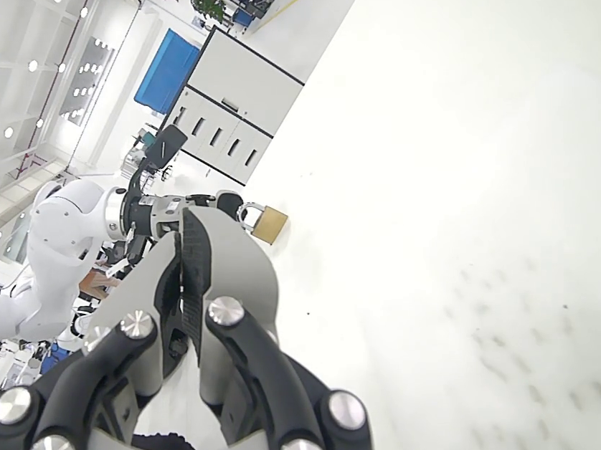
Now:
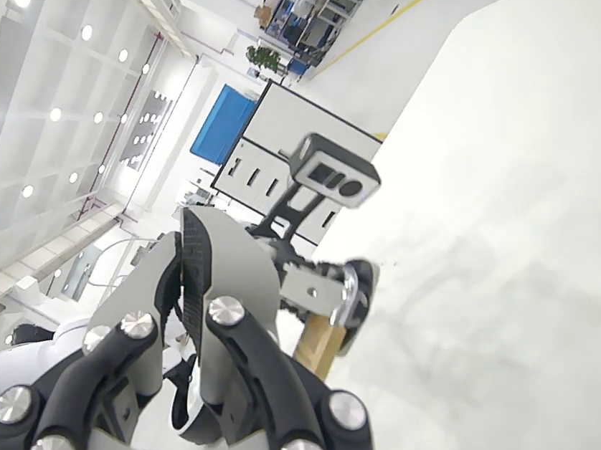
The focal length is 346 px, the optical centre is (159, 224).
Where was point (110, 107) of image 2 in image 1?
[45, 54]
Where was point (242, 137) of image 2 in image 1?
[187, 85]
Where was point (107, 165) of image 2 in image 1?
[45, 119]
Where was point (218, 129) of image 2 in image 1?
[162, 76]
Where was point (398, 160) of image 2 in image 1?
[318, 85]
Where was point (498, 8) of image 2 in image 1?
out of view
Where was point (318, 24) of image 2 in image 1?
out of view
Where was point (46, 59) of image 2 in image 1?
out of view
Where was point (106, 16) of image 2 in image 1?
out of view
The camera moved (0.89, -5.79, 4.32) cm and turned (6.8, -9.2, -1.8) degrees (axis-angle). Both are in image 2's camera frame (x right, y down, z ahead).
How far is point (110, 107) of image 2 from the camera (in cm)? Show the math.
In image 1: (45, 54)
Lens distortion: small
Without the rotation = (45, 54) rotated by (-6.8, 9.2, 1.8) degrees = (112, 105)
Shift in x = 112 - 110 = 2 px, too small to triangulate
Depth by eye ≈ 615.8 cm
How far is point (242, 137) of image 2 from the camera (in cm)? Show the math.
In image 1: (187, 85)
Lens distortion: small
Without the rotation = (187, 85) rotated by (-6.8, 9.2, 1.8) degrees = (246, 130)
Shift in y = 130 - 137 = -7 px, too small to triangulate
Depth by eye ≈ 213.1 cm
